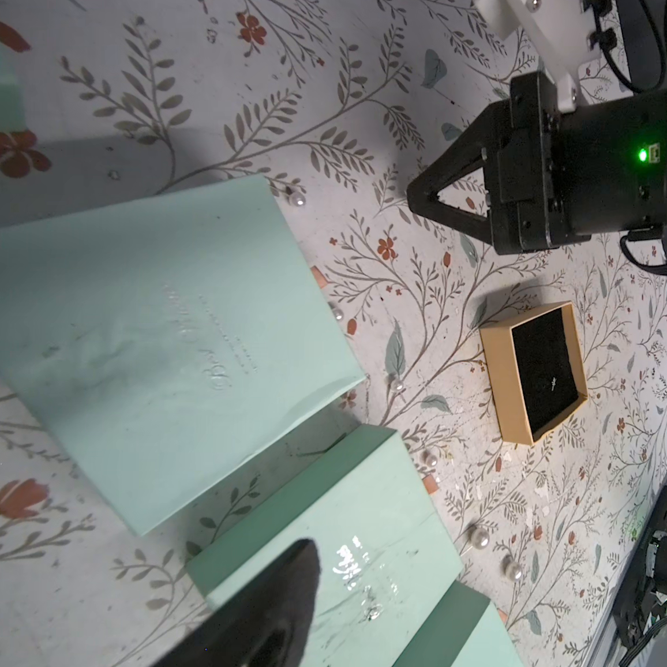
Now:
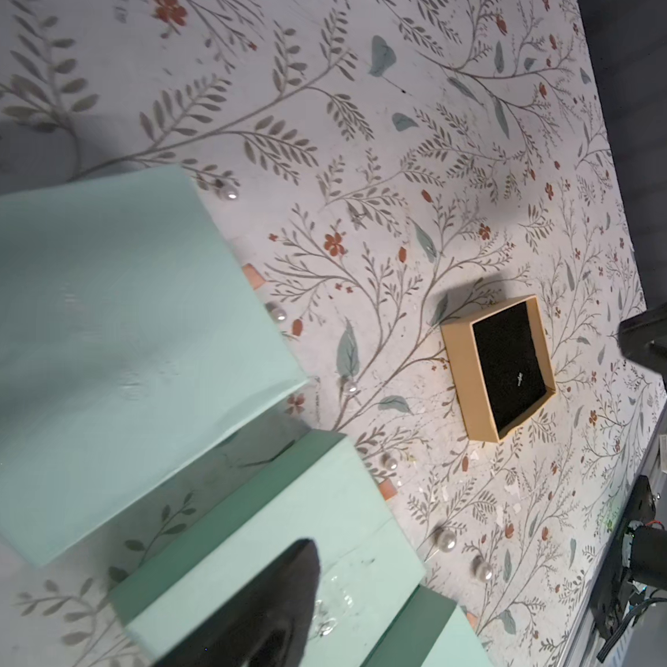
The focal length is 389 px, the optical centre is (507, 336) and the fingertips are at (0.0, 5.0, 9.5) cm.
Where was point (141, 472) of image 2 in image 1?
[221, 456]
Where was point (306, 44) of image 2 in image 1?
[367, 59]
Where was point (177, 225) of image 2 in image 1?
[257, 230]
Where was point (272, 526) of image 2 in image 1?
[328, 512]
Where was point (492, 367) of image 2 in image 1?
[528, 371]
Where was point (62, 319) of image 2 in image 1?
[162, 314]
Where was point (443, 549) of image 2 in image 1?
[476, 546]
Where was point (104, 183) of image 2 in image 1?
[198, 191]
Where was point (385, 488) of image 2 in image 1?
[428, 483]
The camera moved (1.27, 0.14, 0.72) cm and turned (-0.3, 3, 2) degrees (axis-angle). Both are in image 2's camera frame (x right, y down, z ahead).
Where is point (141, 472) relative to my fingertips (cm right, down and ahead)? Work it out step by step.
Match in image 1: (221, 456)
Lens distortion: small
Without the rotation = (221, 456) rotated by (0.3, -3, -2) degrees = (193, 469)
Parallax in x = 193 - 141 = 52 px
Pixels from centre = 193 - 507 = -314 px
Depth = (focal length * move right - pixels from centre * move ahead) / parallax = (389 * 1.27 - (-314) * 0.72) / 52 = (494.03 - (-226.08)) / 52 = 720.11 / 52 = 13.8 cm
Right of the camera ~ -13.0 cm
Down from the camera ~ 4.5 cm
Offset = (right, down, depth) - fingertips = (-13.0, 4.5, 13.8) - (0.0, 5.0, 9.5) = (-13.0, -0.5, 4.3) cm
Between the fingers? no
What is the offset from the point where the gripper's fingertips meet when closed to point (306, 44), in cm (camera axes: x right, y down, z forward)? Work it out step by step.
Match in image 1: (367, 59)
Lens distortion: small
Without the rotation = (367, 59) rotated by (0.3, -3, -2) degrees = (333, 56)
Parallax in x = 333 - 306 = 27 px
Pixels from centre = 333 - 507 = -174 px
Depth = (focal length * move right - pixels from centre * move ahead) / parallax = (389 * 1.27 - (-174) * 0.72) / 27 = (494.03 - (-125.28)) / 27 = 619.31 / 27 = 22.9 cm
Right of the camera ~ -11.9 cm
Down from the camera ~ -16.2 cm
Offset = (right, down, depth) - fingertips = (-11.9, -16.2, 22.9) - (0.0, 5.0, 9.5) = (-11.9, -21.2, 13.4) cm
Between the fingers? no
